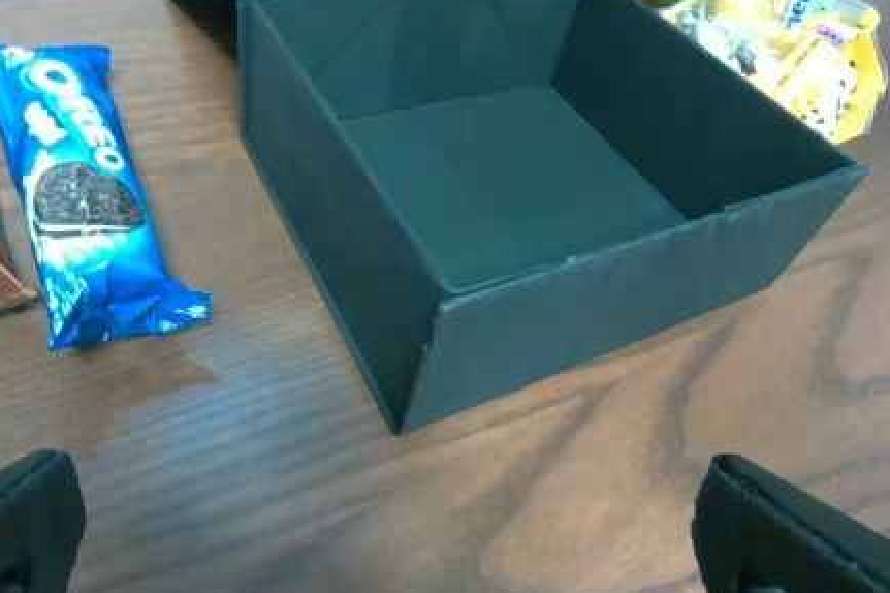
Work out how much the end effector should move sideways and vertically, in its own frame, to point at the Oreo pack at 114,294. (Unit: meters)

0.093 meters to the left; 0.044 meters down

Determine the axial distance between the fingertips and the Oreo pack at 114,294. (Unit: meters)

about 0.133 meters

